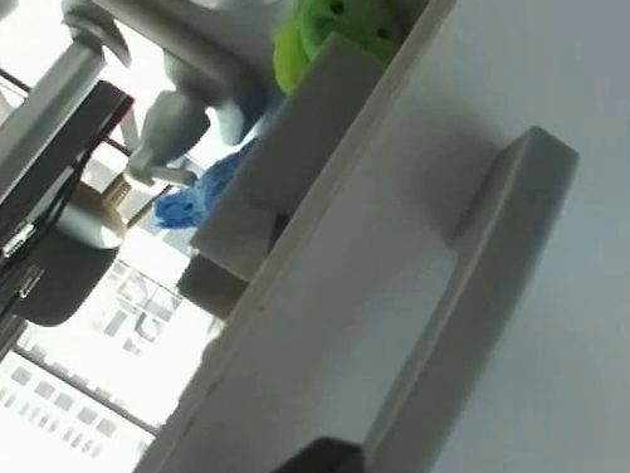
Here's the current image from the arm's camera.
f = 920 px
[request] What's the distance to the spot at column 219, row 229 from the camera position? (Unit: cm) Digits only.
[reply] 23.1
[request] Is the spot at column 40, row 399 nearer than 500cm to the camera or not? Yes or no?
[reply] yes
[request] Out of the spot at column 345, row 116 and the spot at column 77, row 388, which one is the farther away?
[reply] spot at column 77, row 388
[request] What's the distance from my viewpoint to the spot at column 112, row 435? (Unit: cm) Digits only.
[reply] 325.6
